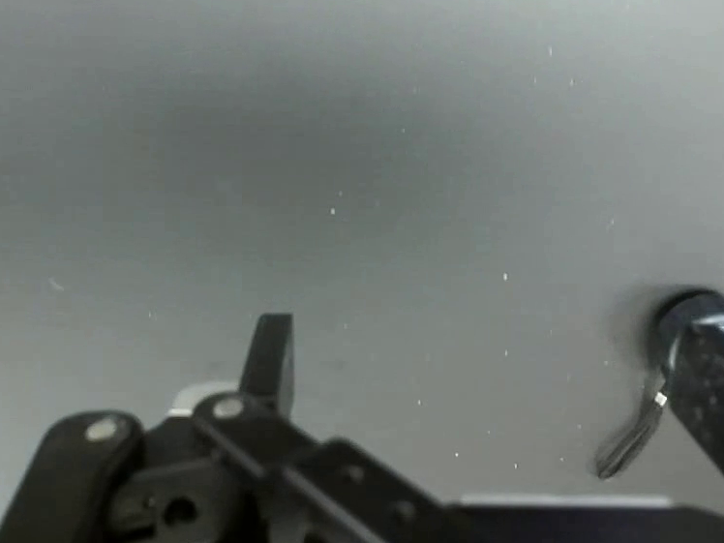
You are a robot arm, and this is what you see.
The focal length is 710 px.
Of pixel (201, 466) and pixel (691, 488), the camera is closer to pixel (201, 466).
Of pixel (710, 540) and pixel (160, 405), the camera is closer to pixel (710, 540).
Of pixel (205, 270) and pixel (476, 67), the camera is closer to pixel (476, 67).
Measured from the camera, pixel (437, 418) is 0.532 m away.
